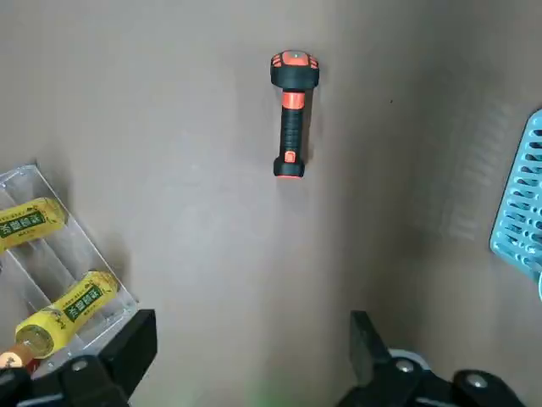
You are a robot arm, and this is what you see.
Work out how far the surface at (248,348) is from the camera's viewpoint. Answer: Its depth is about 25.4 inches.
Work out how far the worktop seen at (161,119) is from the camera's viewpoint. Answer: Its depth is about 21.6 inches.
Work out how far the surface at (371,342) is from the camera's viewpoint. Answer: Its depth is about 4.7 inches.
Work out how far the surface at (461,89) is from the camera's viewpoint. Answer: Its depth is about 20.8 inches.
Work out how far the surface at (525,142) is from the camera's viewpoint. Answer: Its depth is about 20.9 inches.
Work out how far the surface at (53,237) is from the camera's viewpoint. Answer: Its depth is about 23.6 inches.
